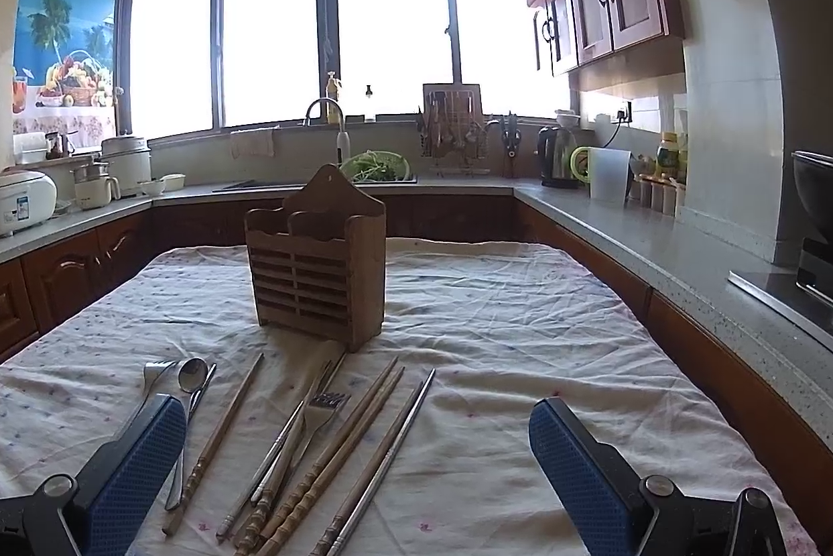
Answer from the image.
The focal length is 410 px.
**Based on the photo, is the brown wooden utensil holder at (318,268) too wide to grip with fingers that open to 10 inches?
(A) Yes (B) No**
B

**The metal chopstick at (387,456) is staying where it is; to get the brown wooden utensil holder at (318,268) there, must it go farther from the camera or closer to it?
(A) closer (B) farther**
A

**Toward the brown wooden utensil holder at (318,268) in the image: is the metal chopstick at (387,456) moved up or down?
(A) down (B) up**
B

